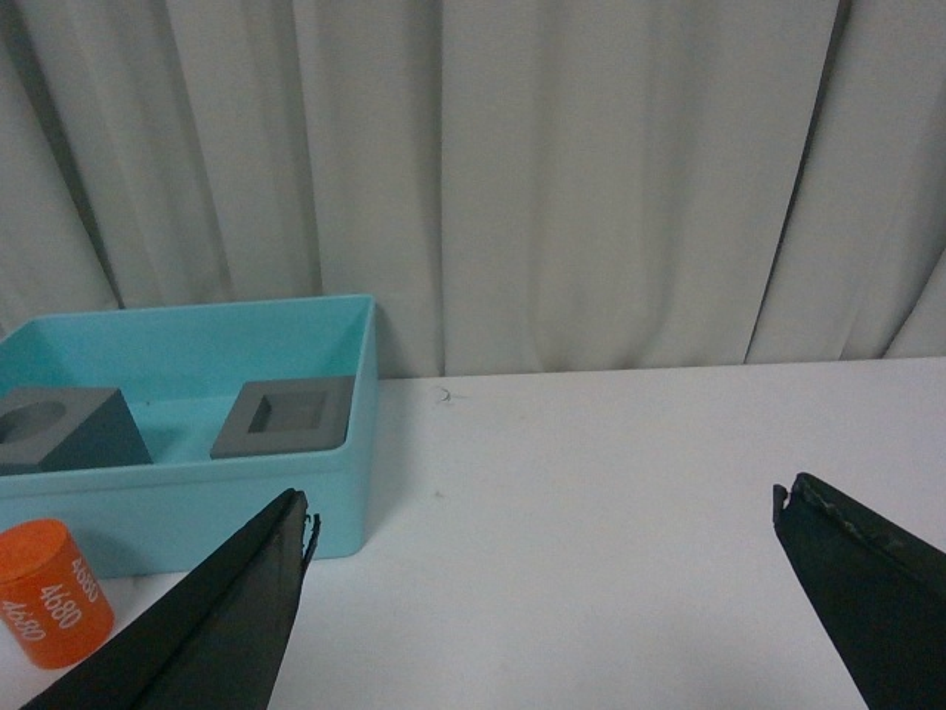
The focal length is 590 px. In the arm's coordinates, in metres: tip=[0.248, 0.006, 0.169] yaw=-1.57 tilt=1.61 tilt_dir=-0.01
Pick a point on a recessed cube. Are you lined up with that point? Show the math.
Recessed cube: at (277, 414)
Going straight down, the gripper lands: below the picture
Gap right in the picture ~ -0.164 m
Gap up in the picture ~ 0.301 m
Picture right, in the arm's axes = (cos(yaw), sin(yaw)) = (cos(-1.57), sin(-1.57)) = (0.001, -1.000)
Picture up, in the arm's axes = (-sin(yaw), cos(yaw)) = (1.000, 0.001)
Move = gap right * picture right + gap up * picture up = -0.164 * (0.001, -1.000) + 0.301 * (1.000, 0.001) = (0.301, 0.164) m
New position = tip + move = (0.248, 0.006) + (0.301, 0.164) = (0.549, 0.170) m
Length of the move = sqrt(0.301**2 + 0.164**2) = 0.343 m
Lined up (within 0.02 m)? 0.343 >= 0.02, so no
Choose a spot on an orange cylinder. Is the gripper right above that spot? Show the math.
Orange cylinder: at (56, 614)
Going straight down, the gripper lands: below the picture
Gap right in the picture ~ -0.252 m
Gap up in the picture ~ 0.149 m
Picture right, in the arm's axes = (cos(yaw), sin(yaw)) = (cos(-1.57), sin(-1.57)) = (0.001, -1.000)
Picture up, in the arm's axes = (-sin(yaw), cos(yaw)) = (1.000, 0.001)
Move = gap right * picture right + gap up * picture up = -0.252 * (0.001, -1.000) + 0.149 * (1.000, 0.001) = (0.149, 0.252) m
New position = tip + move = (0.248, 0.006) + (0.149, 0.252) = (0.397, 0.258) m
Length of the move = sqrt(0.149**2 + 0.252**2) = 0.293 m
Lined up (within 0.02 m)? 0.293 >= 0.02, so no
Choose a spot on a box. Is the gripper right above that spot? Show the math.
Box: at (150, 518)
Going straight down, the gripper lands: below the picture
Gap right in the picture ~ -0.222 m
Gap up in the picture ~ 0.207 m
Picture right, in the arm's axes = (cos(yaw), sin(yaw)) = (cos(-1.57), sin(-1.57)) = (0.001, -1.000)
Picture up, in the arm's axes = (-sin(yaw), cos(yaw)) = (1.000, 0.001)
Move = gap right * picture right + gap up * picture up = -0.222 * (0.001, -1.000) + 0.207 * (1.000, 0.001) = (0.207, 0.222) m
New position = tip + move = (0.248, 0.006) + (0.207, 0.222) = (0.455, 0.228) m
Length of the move = sqrt(0.207**2 + 0.222**2) = 0.304 m
Lined up (within 0.02 m)? 0.304 >= 0.02, so no
